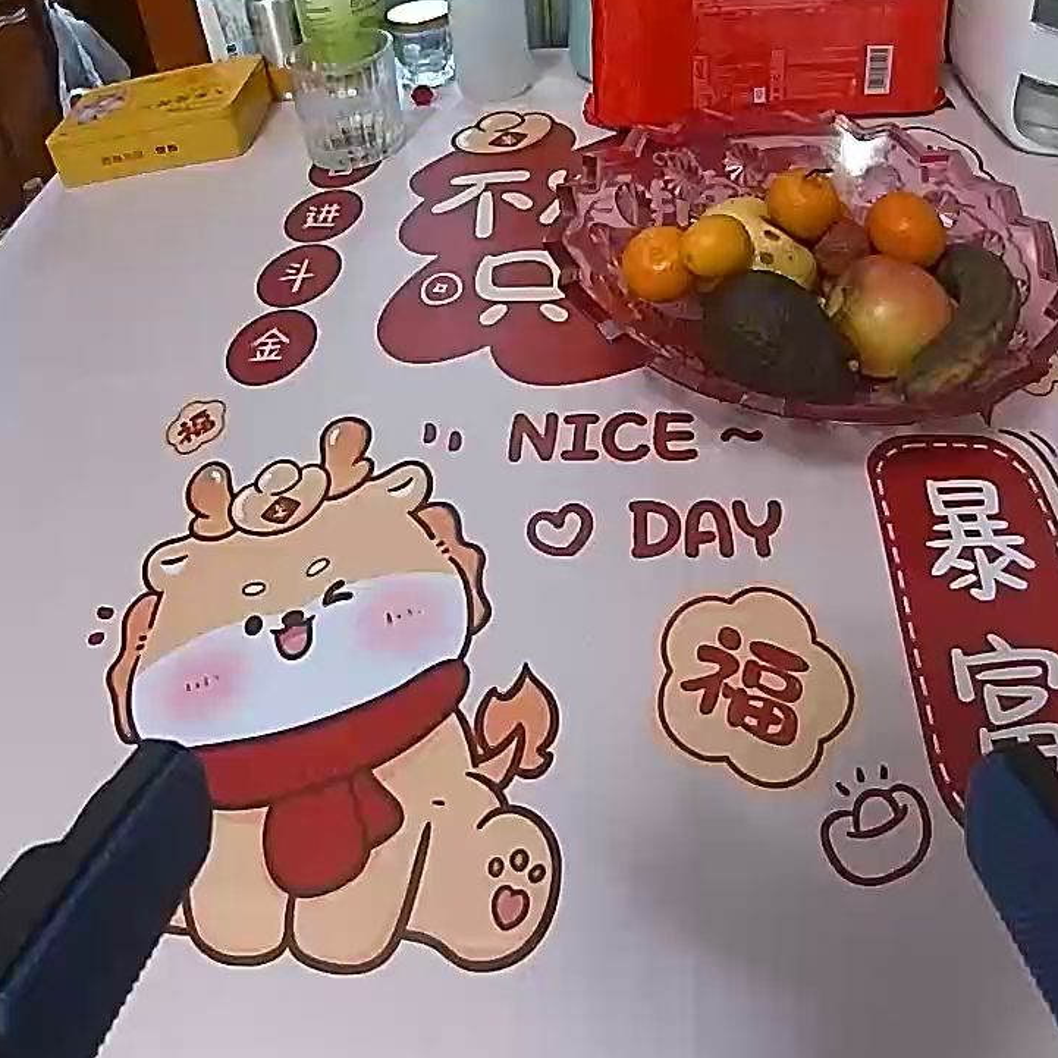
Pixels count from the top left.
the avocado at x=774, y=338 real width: 0.07m
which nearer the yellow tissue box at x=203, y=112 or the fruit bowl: The fruit bowl
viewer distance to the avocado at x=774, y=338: 0.41m
